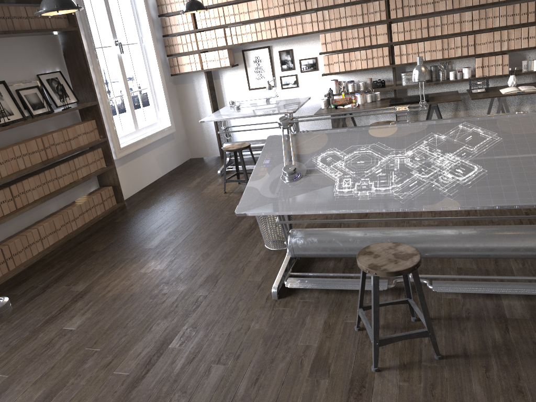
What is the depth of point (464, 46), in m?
5.510
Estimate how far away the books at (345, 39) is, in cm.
593.0
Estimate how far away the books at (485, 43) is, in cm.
546.9
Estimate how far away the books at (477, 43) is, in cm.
549.3
